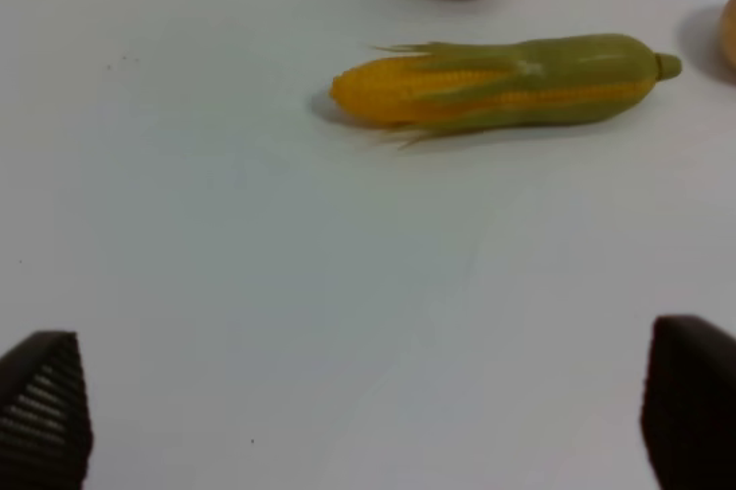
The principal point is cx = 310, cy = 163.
(1) how far is the corn cob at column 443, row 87 from the camera along each axis (x right, y down, z forward)? give three numbers in centimetres.
Solution: (7.1, -4.0, 43.2)
